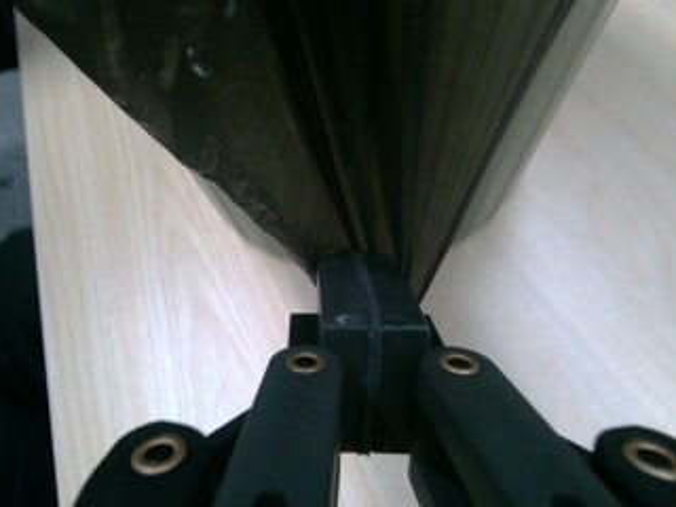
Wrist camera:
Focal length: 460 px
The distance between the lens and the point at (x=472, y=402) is 6.4 cm.
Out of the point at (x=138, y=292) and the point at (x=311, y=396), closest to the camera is the point at (x=311, y=396).
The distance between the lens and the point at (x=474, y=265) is 19.3 cm.
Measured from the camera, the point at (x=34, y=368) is 28.9 cm away.
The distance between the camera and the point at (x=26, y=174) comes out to 116.6 cm.
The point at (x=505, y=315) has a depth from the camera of 18.1 cm.
